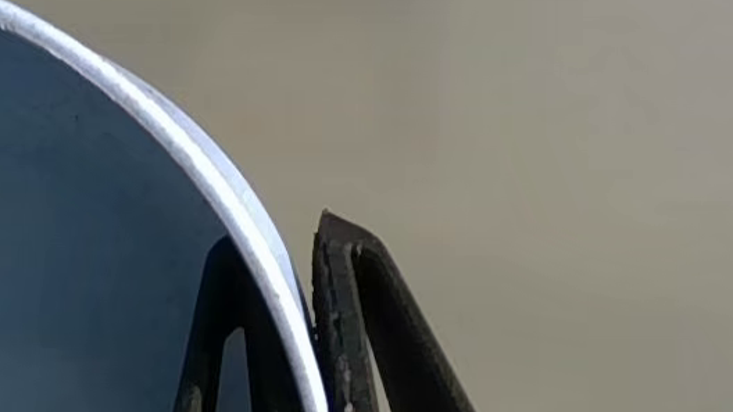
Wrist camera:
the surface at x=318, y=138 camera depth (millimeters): 247
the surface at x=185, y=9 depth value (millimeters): 231
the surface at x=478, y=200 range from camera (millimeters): 248
